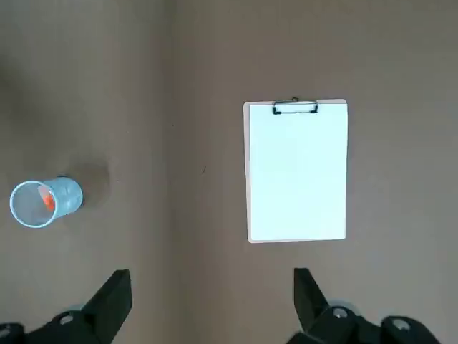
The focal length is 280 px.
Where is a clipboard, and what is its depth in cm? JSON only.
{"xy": [296, 139], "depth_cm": 60.0}
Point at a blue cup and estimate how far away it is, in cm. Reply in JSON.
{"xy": [37, 202], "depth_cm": 56.1}
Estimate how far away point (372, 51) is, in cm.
58.3
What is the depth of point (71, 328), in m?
0.090
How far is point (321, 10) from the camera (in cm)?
57.6
